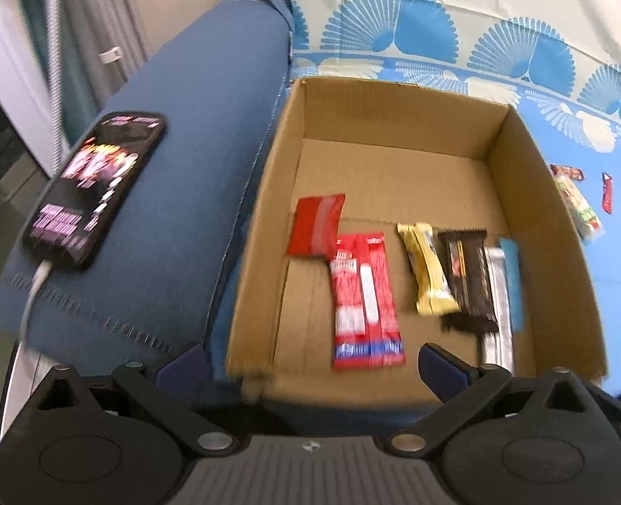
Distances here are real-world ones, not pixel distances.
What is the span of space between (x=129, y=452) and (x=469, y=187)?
1.449ft

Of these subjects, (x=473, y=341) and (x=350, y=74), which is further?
(x=350, y=74)

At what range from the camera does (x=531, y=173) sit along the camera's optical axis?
30.6 cm

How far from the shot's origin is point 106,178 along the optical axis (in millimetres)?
222

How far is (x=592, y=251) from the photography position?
1.194ft

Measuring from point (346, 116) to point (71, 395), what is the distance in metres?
0.413

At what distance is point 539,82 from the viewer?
0.528m

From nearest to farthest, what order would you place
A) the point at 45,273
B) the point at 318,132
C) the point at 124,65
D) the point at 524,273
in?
the point at 45,273, the point at 524,273, the point at 318,132, the point at 124,65

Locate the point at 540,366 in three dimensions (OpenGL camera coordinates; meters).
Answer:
(0.230, -0.112, -0.255)

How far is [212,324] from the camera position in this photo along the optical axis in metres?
0.288

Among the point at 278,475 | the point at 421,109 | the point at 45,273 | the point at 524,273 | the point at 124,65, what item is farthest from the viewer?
the point at 124,65

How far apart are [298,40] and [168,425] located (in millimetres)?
676

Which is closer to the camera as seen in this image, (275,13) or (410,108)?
(410,108)

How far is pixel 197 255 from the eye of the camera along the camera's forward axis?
267 mm

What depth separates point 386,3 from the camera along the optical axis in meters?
0.483

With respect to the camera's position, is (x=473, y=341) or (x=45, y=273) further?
(x=473, y=341)

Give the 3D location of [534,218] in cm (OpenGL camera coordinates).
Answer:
(24.6, 4.0, -30.2)

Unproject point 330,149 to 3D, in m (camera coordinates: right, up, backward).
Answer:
(0.027, 0.139, -0.430)

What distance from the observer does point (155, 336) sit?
8.38 inches

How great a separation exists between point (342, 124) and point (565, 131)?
51.1 cm

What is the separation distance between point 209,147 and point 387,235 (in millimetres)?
209

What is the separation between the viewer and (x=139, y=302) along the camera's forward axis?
0.209 meters

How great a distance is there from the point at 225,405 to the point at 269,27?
1.848 feet
